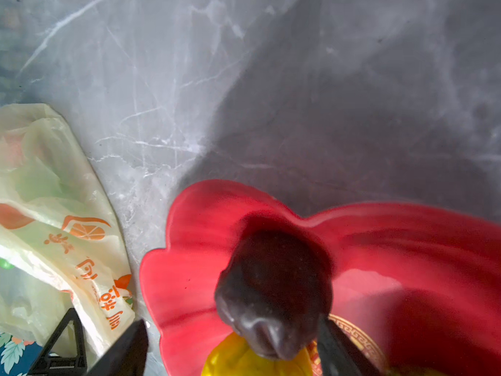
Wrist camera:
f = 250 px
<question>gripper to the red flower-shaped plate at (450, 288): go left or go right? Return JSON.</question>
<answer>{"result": "right"}</answer>
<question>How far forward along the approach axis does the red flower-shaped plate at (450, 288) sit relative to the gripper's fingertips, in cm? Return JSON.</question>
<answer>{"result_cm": 1.3}</answer>
